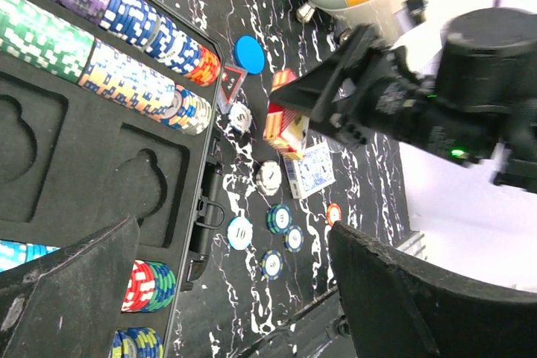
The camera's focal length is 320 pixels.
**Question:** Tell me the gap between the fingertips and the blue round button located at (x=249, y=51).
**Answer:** 33.4 centimetres.

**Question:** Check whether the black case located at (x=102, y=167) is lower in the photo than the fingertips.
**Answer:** No.

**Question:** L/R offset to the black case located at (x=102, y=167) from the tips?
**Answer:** Left by 9.8 centimetres.

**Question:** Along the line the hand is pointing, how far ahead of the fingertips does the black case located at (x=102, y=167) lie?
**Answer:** 8.1 centimetres.

